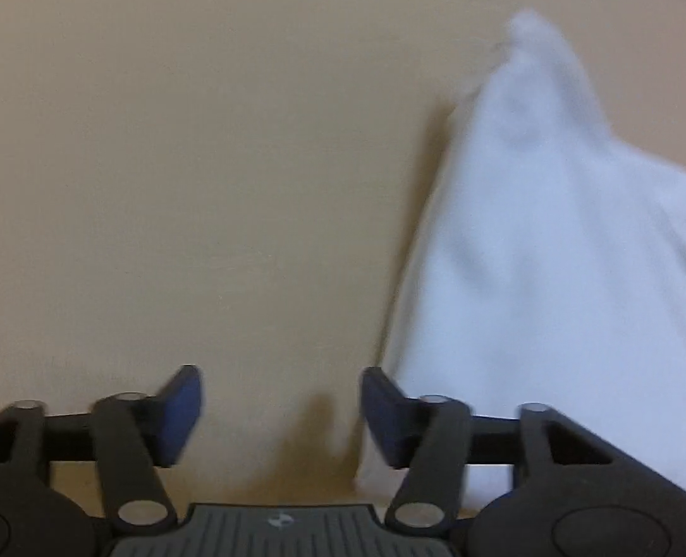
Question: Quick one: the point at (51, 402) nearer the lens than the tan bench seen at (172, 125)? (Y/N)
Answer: Y

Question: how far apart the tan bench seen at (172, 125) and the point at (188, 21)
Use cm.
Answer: Roughly 7.7cm in a straight line.

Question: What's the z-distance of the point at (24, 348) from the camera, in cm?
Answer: Maybe 16.5cm.

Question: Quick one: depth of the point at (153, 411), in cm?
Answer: 9.6cm.

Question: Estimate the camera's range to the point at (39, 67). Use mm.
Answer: The depth is 198mm.

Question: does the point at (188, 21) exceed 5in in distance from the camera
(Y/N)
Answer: Y

